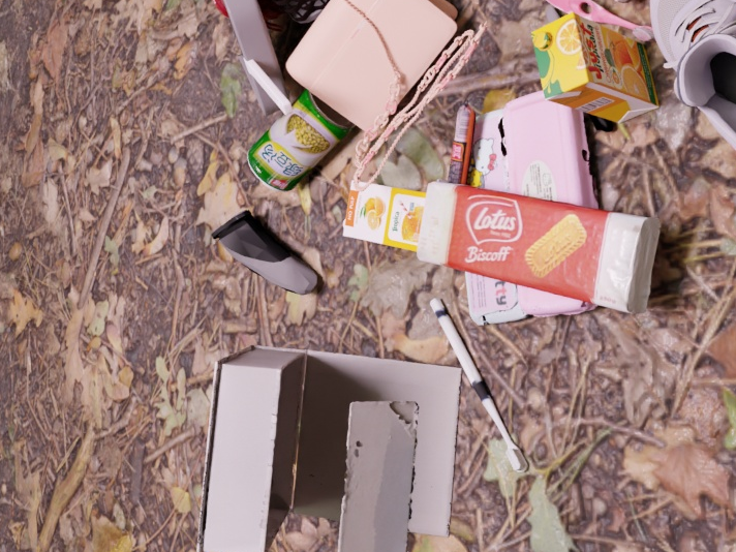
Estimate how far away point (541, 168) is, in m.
0.84
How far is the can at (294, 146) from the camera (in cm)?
104.6
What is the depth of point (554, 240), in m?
0.78
